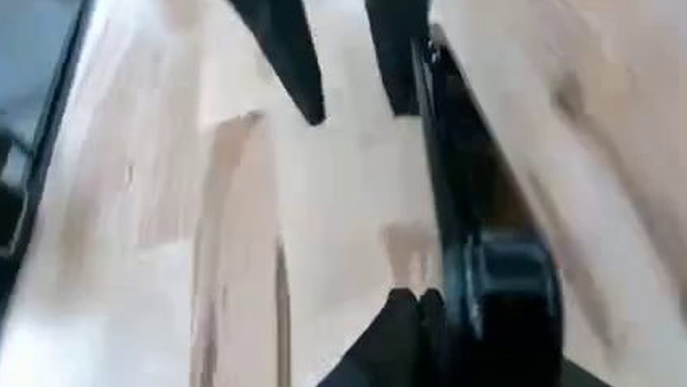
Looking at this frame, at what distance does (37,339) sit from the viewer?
0.24m

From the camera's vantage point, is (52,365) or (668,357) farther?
(52,365)

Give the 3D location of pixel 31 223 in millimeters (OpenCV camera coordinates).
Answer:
(-161, 16, 288)

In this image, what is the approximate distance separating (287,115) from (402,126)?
6.6cm

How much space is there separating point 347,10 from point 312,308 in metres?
0.20

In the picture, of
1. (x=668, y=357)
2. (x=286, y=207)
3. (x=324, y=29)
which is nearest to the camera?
(x=668, y=357)

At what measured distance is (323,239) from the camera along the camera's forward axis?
229 millimetres

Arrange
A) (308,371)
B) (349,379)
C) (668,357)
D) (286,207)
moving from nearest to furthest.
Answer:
(349,379) → (668,357) → (308,371) → (286,207)

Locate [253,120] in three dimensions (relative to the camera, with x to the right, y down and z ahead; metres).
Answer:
(-0.048, -0.039, 0.293)

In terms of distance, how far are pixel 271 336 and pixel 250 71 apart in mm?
174

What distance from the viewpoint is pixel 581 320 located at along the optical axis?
0.17 meters

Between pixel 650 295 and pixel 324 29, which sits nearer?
pixel 650 295

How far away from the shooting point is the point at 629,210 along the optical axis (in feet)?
0.63

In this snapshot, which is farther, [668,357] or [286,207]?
[286,207]

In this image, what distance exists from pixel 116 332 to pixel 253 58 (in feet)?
0.58

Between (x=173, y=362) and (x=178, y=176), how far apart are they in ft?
0.34

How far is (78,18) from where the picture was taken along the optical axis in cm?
42.6

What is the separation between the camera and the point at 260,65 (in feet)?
1.06

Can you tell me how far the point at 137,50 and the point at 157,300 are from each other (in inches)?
8.18

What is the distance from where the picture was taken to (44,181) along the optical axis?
31.0 cm

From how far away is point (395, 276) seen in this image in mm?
206

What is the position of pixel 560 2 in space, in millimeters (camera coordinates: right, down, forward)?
(119, -104, 280)

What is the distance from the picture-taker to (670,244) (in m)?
0.18
